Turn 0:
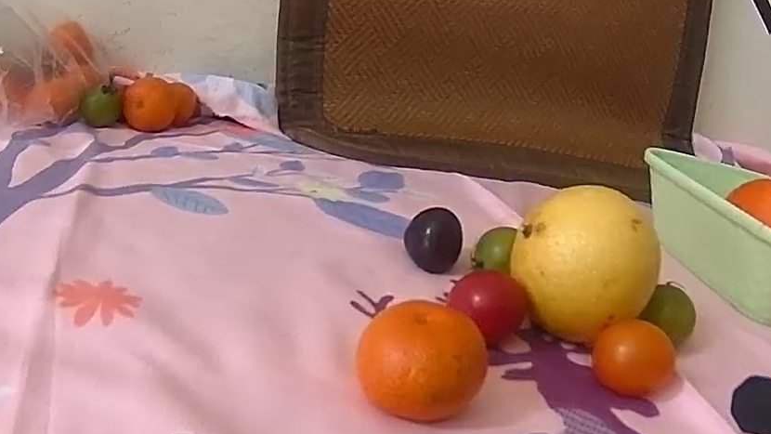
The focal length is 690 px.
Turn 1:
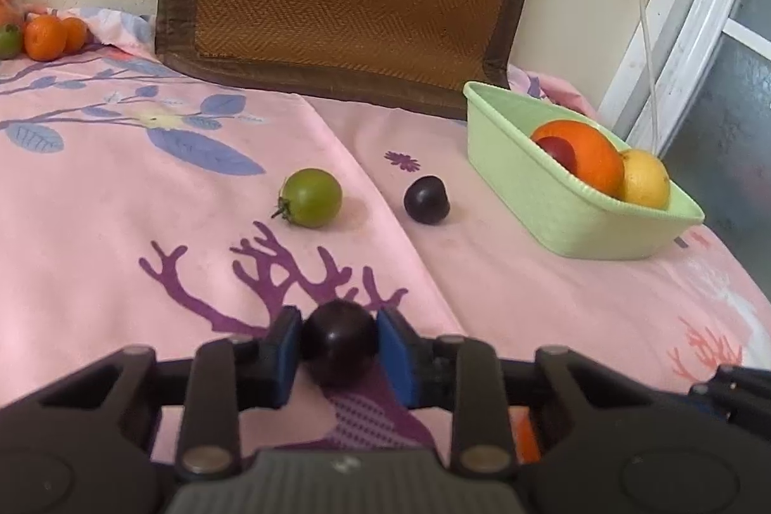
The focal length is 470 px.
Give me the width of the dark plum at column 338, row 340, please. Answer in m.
about 0.026 m

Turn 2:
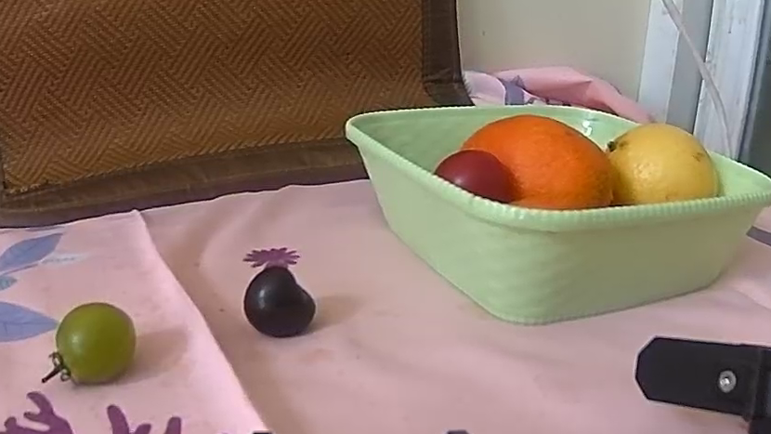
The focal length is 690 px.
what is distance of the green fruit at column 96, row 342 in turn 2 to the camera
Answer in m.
about 0.216 m

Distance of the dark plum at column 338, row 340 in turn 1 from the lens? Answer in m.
about 0.132 m

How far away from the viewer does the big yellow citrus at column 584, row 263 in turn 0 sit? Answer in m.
about 0.252 m

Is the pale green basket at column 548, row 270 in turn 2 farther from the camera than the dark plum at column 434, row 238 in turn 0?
no

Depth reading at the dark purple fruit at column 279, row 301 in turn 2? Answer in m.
about 0.250 m

